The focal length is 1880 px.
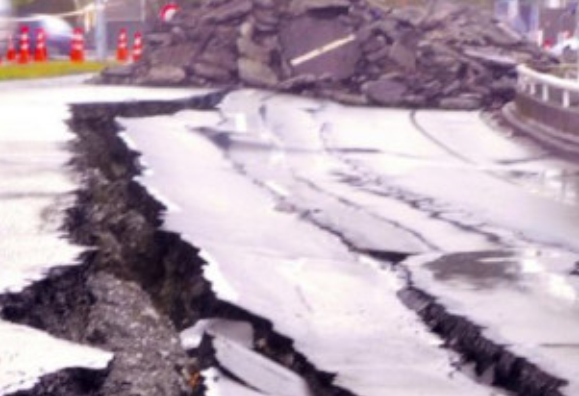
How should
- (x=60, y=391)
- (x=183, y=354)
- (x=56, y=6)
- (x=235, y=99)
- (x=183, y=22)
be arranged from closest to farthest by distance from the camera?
(x=60, y=391) → (x=183, y=354) → (x=235, y=99) → (x=183, y=22) → (x=56, y=6)

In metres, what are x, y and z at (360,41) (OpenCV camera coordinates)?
(1.45, -3.20, 38.35)

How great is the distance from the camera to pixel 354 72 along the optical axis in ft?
123

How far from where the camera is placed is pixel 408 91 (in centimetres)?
3620

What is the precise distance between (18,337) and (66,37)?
150 feet

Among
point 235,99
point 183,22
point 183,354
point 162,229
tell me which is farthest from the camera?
point 183,22

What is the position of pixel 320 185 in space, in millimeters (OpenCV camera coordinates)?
(297, -121, 18169)

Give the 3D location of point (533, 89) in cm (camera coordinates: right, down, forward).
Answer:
(399, -178, 3076)

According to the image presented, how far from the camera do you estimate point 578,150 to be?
22812 millimetres

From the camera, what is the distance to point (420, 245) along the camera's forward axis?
13552mm

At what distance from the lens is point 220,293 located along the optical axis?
10.8m

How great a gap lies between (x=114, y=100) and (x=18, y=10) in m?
38.4

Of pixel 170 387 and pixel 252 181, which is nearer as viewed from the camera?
pixel 170 387

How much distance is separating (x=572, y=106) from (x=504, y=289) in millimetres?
15303

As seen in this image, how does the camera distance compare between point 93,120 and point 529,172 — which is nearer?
point 529,172

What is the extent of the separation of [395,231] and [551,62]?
26271 mm

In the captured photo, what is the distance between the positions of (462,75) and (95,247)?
84.4 ft

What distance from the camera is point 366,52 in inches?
1502

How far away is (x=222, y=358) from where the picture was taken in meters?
8.98

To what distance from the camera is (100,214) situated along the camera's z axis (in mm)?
14991

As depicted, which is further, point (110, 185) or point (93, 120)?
point (93, 120)

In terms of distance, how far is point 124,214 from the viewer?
15315 mm

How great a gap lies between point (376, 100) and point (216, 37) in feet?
18.2
